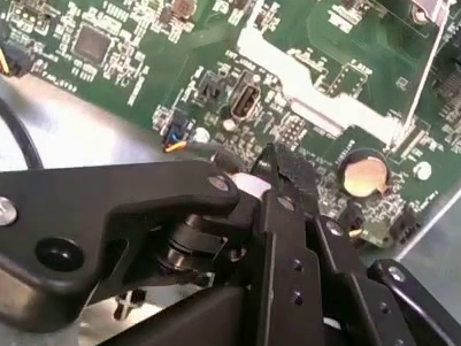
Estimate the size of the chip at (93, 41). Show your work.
Physical size ≈ 1.1 cm
Edge pixels: (85, 58), (98, 31)
Size in pixels = √((98 − 85)² + (58 − 31)²) = 30 px
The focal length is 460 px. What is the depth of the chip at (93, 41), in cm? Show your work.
Distance = focal length × physical size / size in pixels = 460 × 1.1 / 30 = 16.9 cm
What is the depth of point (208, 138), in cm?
19.1
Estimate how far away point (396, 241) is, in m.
0.222
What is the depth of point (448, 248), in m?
0.222
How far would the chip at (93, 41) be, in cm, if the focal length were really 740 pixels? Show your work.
Distance = focal length × physical size / size in pixels = 740 × 1.1 / 30 = 27.1 cm
